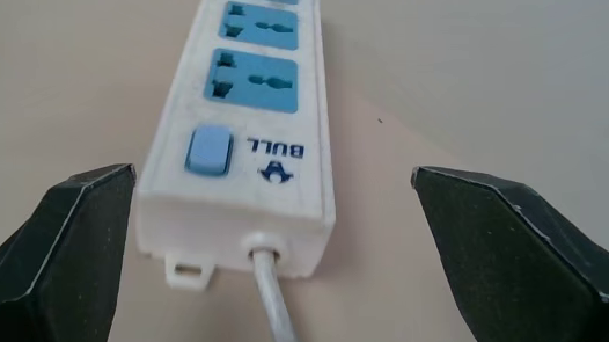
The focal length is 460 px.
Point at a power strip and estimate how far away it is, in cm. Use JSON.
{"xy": [235, 186], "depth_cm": 13.2}
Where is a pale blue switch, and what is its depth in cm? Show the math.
Location: (208, 152)
Edge pixels: (190, 146), (229, 153)
Span in the image = √((229 - 190)² + (153 - 146)²) = 40 px
True span ≈ 1.2 cm
Distance = focal length × true span / span in the image = 460 × 1.2 / 40 = 13.8 cm
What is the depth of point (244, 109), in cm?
15.6
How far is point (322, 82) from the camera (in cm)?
17.5
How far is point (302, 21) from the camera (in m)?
0.204
